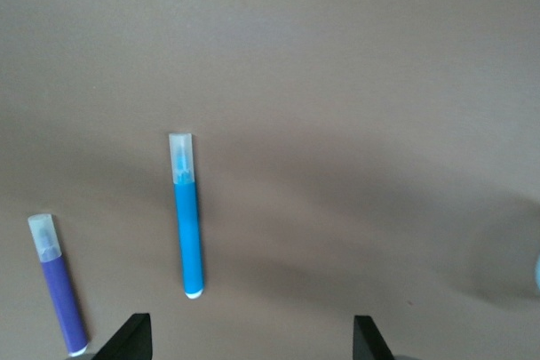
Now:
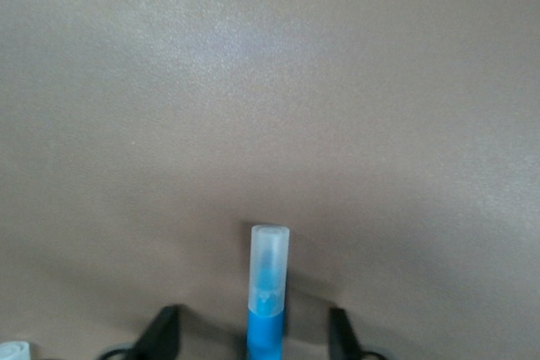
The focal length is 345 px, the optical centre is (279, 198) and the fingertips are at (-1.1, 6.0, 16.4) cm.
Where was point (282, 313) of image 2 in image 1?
[194, 184]
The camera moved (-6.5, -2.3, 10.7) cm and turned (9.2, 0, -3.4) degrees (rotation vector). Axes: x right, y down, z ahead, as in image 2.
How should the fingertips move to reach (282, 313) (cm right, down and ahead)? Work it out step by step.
In image 1: (194, 184)
Lens distortion: small
Without the rotation = (194, 184) rotated by (-9.2, 0, 3.4) degrees = (193, 235)
Shift in x = 193 - 282 = -89 px
Pixels from centre = 193 - 279 = -86 px
Depth = (focal length · move right - pixels from centre · move ahead) / shift = (345 · (-6.5) - (-86) · 10.7) / (-89) = (-2242.5 - (-920.2)) / (-89) = -1322.3 / (-89) = 14.9 cm
Right of the camera = (x - centre x) · depth / focal length = (282 - 279) · 14.9 / 345 = 0.1 cm
Down from the camera = (y - centre y) · depth / focal length = (313 - 198) · 14.9 / 345 = 5.0 cm
Offset = (right, down, depth) - fingertips = (0.1, 5.0, 14.9) - (-1.1, 6.0, 16.4) = (1.2, -1.0, -1.5) cm
Between the fingers? maybe
